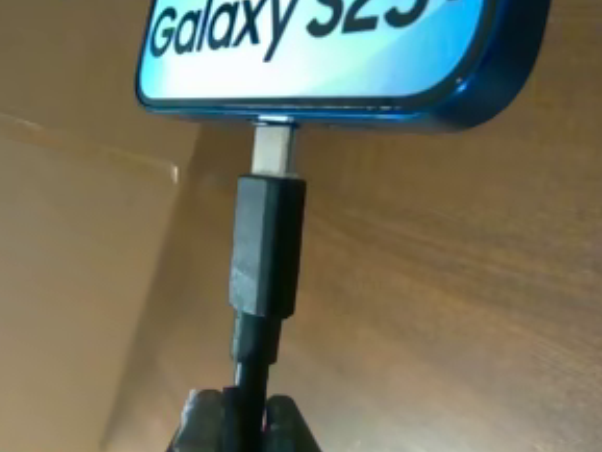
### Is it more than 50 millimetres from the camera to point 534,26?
yes

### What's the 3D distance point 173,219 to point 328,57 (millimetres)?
~816 millimetres

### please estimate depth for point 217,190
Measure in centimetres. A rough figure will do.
Estimated at 77 centimetres.

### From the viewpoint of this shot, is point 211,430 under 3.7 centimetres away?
no

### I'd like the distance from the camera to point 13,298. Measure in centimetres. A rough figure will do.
It's 81 centimetres away.

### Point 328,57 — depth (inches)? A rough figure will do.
3 inches, roughly.

